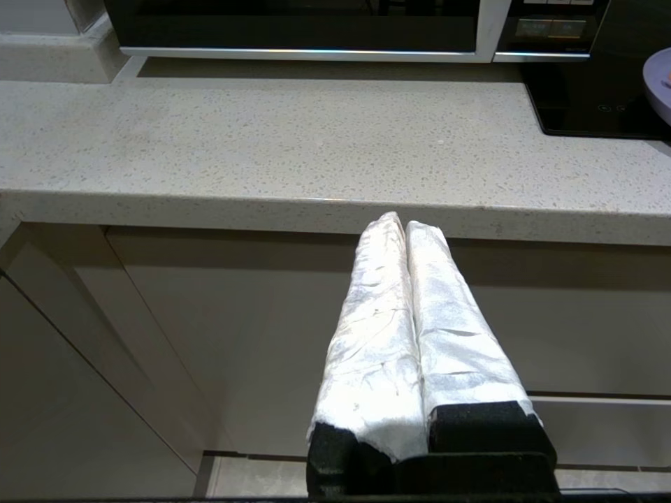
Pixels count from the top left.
Find the distance between the spot at pixel (76, 374) and the camera. about 55.3 centimeters
between the spot at pixel (200, 271) and the spot at pixel (560, 186) which is further from camera the spot at pixel (200, 271)
the depth at the spot at pixel (618, 38)? about 52.6 centimeters
between the spot at pixel (17, 215) and the spot at pixel (260, 284) which is further from camera the spot at pixel (260, 284)
How far back from the lens is the spot at pixel (78, 360)? about 55.8 centimeters
Distance between the spot at pixel (17, 215) and the spot at pixel (260, 284) please about 23.0 centimeters
